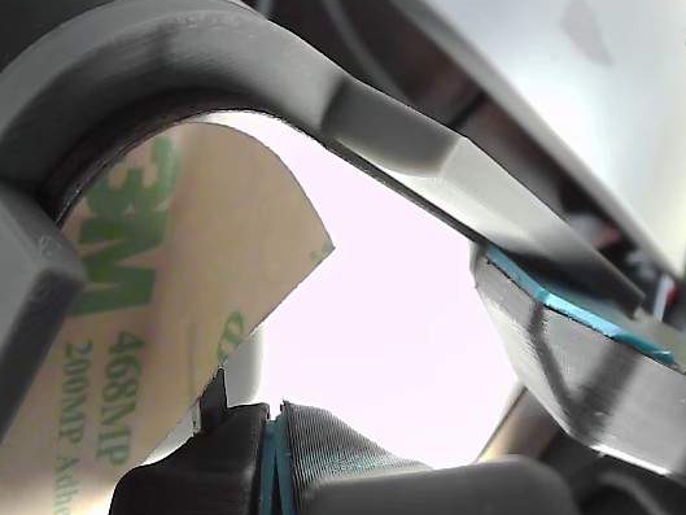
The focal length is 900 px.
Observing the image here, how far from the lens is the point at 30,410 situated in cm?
10.8

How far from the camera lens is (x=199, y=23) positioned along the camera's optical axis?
0.106m

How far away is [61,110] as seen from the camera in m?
0.099

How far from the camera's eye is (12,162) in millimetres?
97

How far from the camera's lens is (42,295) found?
0.082 m

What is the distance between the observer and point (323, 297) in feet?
0.458

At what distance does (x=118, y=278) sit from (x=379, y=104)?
4.5cm

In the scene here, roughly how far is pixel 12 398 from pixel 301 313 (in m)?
0.060

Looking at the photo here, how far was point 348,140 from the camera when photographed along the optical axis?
0.127m

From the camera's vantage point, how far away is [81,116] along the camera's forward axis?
3.97 inches

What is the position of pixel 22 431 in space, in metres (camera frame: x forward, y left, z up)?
(0.108, 0.042, -0.023)

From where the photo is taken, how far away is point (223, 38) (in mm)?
109

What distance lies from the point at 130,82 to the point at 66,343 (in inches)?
1.30

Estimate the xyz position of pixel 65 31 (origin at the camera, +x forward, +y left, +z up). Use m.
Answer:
(0.101, 0.034, 0.027)

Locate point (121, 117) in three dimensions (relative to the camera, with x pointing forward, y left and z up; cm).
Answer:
(10.4, 2.7, 1.7)

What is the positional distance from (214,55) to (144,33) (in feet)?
0.038

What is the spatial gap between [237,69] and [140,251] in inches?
1.05
